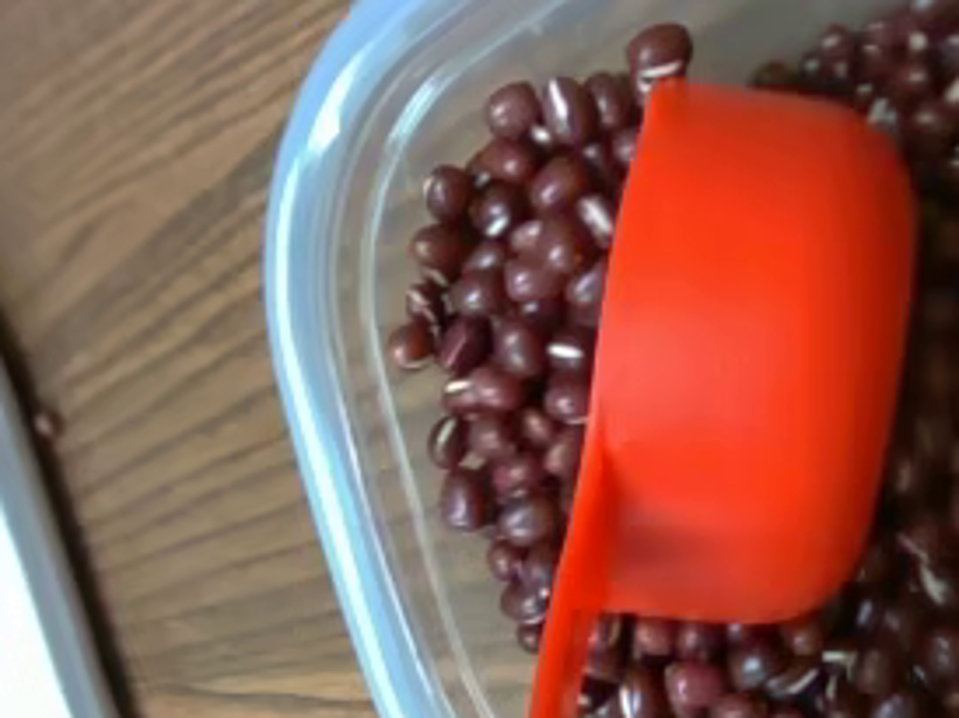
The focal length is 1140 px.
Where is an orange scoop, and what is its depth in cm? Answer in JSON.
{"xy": [764, 239], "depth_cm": 11.0}
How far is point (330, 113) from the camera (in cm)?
12.5
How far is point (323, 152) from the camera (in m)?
0.128
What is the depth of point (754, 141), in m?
0.114
